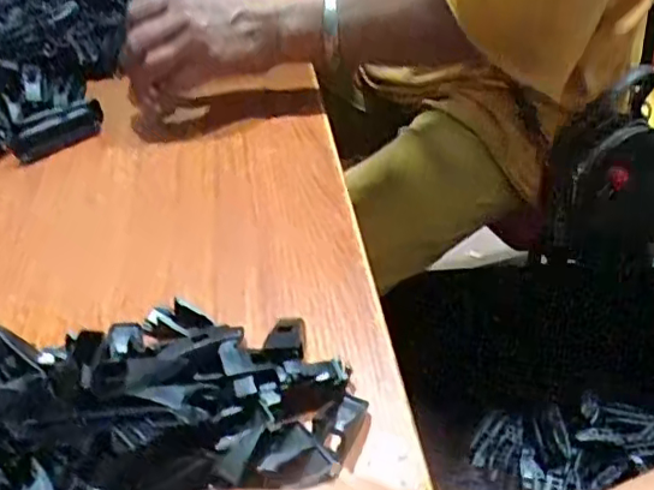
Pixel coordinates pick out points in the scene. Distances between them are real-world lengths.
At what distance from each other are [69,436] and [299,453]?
0.10 metres

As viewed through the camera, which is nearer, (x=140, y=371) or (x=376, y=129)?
(x=140, y=371)

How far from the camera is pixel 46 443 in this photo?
0.28m

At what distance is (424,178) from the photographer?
66.5 cm

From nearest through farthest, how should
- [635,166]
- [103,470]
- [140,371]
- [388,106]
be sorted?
1. [103,470]
2. [140,371]
3. [635,166]
4. [388,106]

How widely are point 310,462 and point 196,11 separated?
417 millimetres

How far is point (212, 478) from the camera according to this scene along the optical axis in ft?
0.90

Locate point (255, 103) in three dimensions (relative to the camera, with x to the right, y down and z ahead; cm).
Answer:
(-6.6, -13.1, 62.6)

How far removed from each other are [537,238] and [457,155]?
0.17 metres

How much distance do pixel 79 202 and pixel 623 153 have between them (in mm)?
546

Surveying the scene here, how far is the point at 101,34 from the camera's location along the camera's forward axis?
2.422ft

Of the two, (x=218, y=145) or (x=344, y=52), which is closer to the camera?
(x=218, y=145)

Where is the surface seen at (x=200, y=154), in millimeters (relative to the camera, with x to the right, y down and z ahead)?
(-99, -71, 532)

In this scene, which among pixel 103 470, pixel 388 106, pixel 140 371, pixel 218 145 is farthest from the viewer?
pixel 388 106

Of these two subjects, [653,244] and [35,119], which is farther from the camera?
[653,244]

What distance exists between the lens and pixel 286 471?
283mm

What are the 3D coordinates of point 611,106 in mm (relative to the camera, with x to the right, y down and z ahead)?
(289, -141, 668)

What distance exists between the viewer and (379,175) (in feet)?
2.17

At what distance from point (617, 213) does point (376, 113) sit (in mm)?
331

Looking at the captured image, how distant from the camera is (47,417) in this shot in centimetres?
29.2

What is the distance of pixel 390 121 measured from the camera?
2.947 ft

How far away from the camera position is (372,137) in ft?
3.15

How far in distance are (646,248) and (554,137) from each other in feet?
0.73
